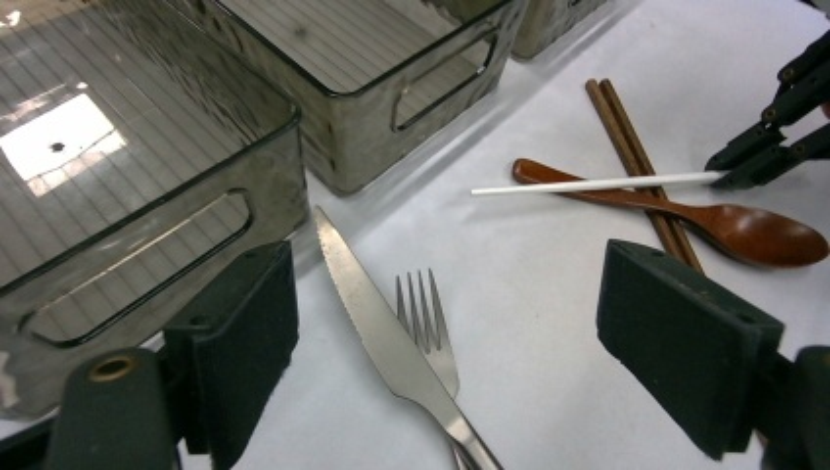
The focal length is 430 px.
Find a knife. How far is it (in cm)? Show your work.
Location: (404, 369)
Edge pixels: (373, 361), (408, 337)
Span in pixels = √((408 - 373)² + (361 - 337)²) = 42 px
True span ≈ 1.9 cm
Depth = focal length · true span / span in pixels = 430 · 1.9 / 42 = 19.5 cm
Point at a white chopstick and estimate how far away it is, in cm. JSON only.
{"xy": [688, 179], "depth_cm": 26.8}
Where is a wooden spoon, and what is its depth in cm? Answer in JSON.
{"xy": [768, 239], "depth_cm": 24.3}
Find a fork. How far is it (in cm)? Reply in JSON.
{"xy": [427, 328], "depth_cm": 20.8}
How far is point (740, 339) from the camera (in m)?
0.06
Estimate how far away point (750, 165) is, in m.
0.26
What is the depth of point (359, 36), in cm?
30.9
